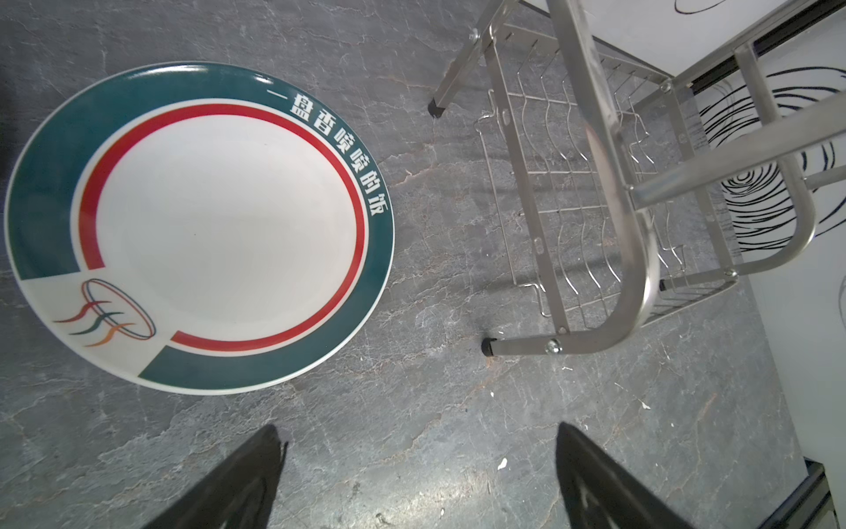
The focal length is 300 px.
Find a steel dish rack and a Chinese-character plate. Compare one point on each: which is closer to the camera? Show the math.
Steel dish rack: pixel (580, 274), depth ≈ 35.2 cm
Chinese-character plate: pixel (201, 215), depth ≈ 19.4 cm
Depths: 19.4 < 35.2
Answer: Chinese-character plate
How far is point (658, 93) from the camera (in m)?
0.383
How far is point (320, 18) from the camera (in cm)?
26.9
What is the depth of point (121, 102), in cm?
17.7
